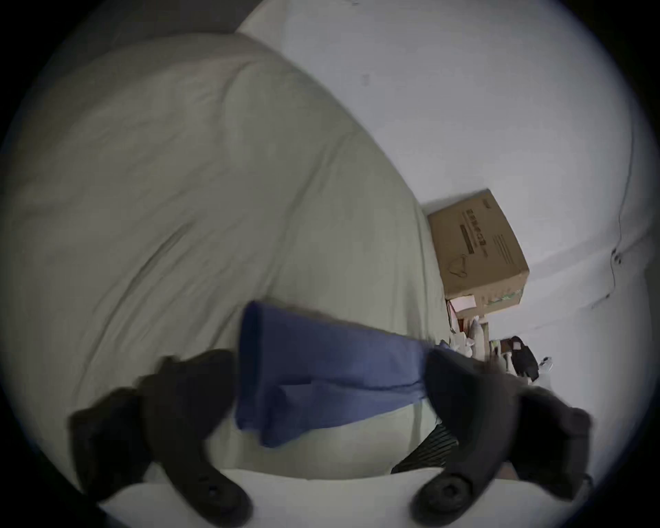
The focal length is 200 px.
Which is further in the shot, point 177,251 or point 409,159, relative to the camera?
point 409,159

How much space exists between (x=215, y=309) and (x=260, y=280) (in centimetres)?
5.4

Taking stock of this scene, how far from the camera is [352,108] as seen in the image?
707mm

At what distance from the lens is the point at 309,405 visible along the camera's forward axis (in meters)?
0.162

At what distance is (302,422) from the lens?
15.4 cm

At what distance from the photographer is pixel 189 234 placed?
14.0 centimetres

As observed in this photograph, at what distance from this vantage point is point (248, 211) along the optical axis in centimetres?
19.4

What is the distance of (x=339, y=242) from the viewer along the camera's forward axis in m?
0.303

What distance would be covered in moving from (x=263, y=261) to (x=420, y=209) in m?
1.102

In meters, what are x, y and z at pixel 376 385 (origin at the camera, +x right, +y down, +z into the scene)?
(0.068, 0.179, 0.250)

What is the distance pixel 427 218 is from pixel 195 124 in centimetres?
132.3

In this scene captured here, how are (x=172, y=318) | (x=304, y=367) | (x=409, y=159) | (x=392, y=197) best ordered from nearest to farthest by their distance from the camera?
(x=172, y=318) < (x=304, y=367) < (x=392, y=197) < (x=409, y=159)

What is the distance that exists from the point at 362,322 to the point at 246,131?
33.5 centimetres

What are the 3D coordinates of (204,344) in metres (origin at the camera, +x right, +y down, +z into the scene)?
(-0.099, 0.062, 0.124)

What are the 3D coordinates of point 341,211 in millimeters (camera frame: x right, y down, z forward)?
(19, -95, 338)

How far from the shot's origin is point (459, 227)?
1.020 m

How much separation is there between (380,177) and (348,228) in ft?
1.285

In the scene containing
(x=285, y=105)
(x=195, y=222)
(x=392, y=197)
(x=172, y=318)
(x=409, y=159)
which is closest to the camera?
(x=172, y=318)

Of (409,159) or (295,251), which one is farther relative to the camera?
(409,159)

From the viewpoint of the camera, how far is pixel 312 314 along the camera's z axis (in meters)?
0.218

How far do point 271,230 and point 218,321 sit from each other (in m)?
0.114

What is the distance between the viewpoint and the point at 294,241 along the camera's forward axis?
232 millimetres
